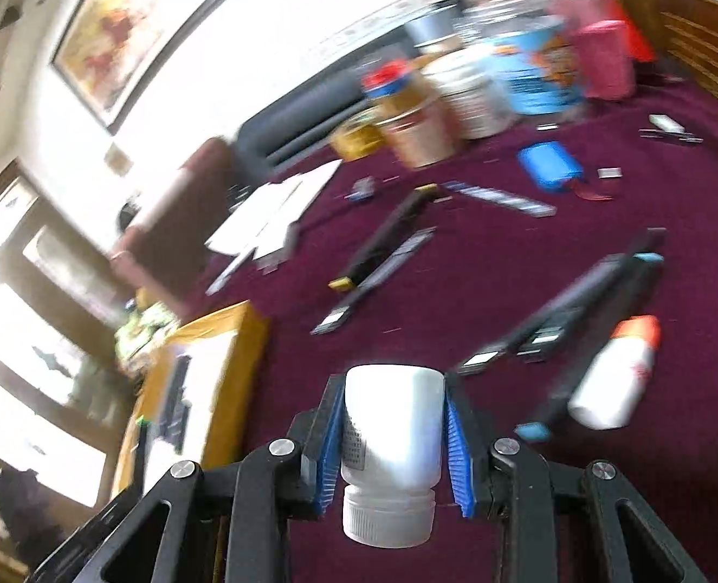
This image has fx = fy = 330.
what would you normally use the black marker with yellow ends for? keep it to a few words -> writing or drawing
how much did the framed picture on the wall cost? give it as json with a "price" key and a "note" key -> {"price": null, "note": "can't tell the price from a photo"}
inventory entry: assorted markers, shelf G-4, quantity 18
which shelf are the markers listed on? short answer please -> shelf G-4
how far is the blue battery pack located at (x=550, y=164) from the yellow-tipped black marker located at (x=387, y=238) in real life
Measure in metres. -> Straight line: 0.179 m.
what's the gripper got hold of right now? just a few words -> a small white plastic bottle
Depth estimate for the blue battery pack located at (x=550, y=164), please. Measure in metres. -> It's roughly 0.257 m from the lens.
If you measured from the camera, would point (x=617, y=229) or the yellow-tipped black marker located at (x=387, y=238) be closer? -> The closer one is point (x=617, y=229).
